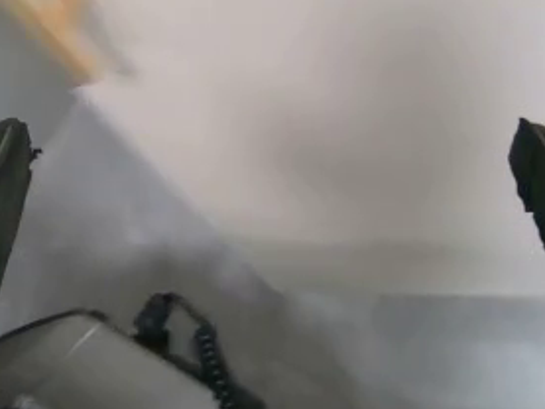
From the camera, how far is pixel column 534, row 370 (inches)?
Its depth is about 28.8 in.
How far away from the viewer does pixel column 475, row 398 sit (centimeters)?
73.5 cm, roughly.
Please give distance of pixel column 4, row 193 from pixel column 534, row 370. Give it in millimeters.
729 mm
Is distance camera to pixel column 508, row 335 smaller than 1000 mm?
Yes
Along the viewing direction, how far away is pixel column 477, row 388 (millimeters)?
Maybe 737 mm.
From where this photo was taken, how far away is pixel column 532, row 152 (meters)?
Looks like 0.123 m.
